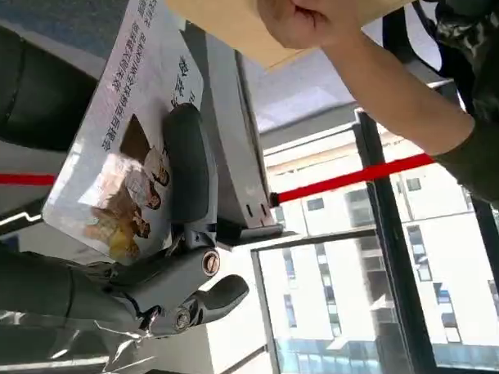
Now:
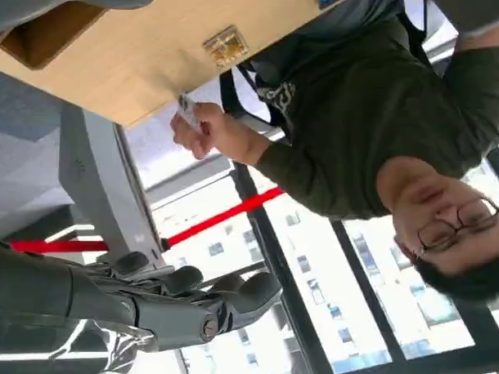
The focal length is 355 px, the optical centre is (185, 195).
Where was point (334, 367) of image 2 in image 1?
[435, 356]
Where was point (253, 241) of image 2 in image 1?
[362, 202]
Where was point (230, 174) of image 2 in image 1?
[352, 128]
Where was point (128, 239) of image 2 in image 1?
[238, 189]
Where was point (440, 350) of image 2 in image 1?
out of view
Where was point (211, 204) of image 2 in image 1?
[324, 159]
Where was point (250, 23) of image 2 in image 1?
out of view
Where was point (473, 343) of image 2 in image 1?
out of view
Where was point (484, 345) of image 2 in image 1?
out of view
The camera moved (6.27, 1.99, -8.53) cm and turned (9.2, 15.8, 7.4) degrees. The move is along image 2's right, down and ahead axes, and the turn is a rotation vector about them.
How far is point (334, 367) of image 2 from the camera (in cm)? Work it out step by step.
Match in image 1: (435, 356)
Lens distortion: small
With the camera's turn undone = (435, 356) rotated by (-9.2, -15.8, -7.4) degrees = (342, 374)
Parallax in x = 342 - 334 = 8 px, too small to triangulate
Estimated depth ≈ 291.7 cm
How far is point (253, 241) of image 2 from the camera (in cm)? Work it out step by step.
Match in image 1: (362, 202)
Lens distortion: small
With the camera's turn undone = (362, 202) rotated by (-9.2, -15.8, -7.4) degrees = (256, 241)
Parallax in x = 256 - 253 = 3 px, too small to triangulate
Estimated depth ≈ 346.3 cm
